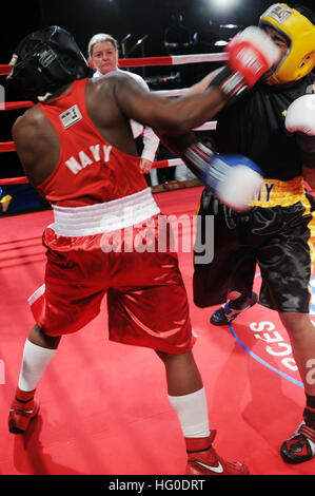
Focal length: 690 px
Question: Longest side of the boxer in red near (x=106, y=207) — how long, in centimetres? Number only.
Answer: 166.3

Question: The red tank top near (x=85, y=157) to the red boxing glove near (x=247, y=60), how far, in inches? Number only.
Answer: 25.1

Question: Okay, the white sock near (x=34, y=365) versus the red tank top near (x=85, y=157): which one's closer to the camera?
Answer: red tank top

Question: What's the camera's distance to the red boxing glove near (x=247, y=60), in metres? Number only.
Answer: 2.283

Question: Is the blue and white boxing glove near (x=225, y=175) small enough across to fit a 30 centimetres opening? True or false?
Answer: True.

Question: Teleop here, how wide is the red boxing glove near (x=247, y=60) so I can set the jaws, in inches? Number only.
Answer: 6.0

